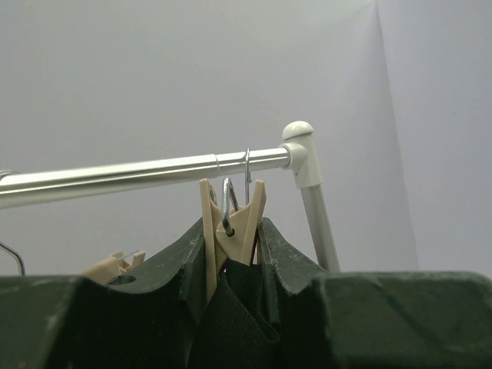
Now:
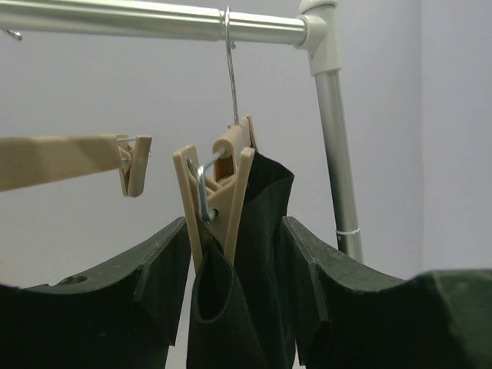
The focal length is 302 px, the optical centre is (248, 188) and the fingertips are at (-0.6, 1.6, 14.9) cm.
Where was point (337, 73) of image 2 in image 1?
[320, 187]
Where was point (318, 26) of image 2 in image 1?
[299, 151]
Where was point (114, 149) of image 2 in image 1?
[112, 271]
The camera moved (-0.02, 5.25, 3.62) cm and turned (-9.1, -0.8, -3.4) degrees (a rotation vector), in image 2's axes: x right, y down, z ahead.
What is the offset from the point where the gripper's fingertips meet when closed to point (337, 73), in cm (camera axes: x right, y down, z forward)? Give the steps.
In image 1: (320, 187)
Lens distortion: small
With the camera's turn undone = (320, 187) rotated by (9.1, 0.8, 3.4) degrees = (327, 143)
Shift in y = 143 - 73 = 70 px
Pixels from centre = 143 - 188 = -45 px
Depth = (focal length * move down - pixels from centre * move ahead) / shift = (302 * 5.25 - (-45) * 3.62) / 70 = (1585.5 - (-162.9)) / 70 = 1748.4 / 70 = 25.0 cm
Right of the camera: about 7.5 cm
Down from the camera: about -9.6 cm
From the fingertips = (right, down, depth) - fingertips = (7.5, -9.6, 25.0) - (-0.6, 1.6, 14.9) = (8.1, -11.2, 10.1) cm
Between the fingers? no
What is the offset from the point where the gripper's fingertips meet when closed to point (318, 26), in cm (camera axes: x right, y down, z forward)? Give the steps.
In image 1: (299, 151)
Lens distortion: small
With the camera's turn undone = (299, 151) rotated by (9.1, 0.8, 3.4) degrees = (309, 104)
Shift in y = 104 - 26 = 78 px
Pixels from centre = 104 - 188 = -84 px
Depth = (focal length * move down - pixels from centre * move ahead) / shift = (302 * 5.25 - (-84) * 3.62) / 78 = (1585.5 - (-304.08)) / 78 = 1889.58 / 78 = 24.2 cm
Right of the camera: about 5.7 cm
Down from the camera: about -13.2 cm
From the fingertips = (right, down, depth) - fingertips = (5.7, -13.2, 24.2) - (-0.6, 1.6, 14.9) = (6.3, -14.8, 9.3) cm
Between the fingers? no
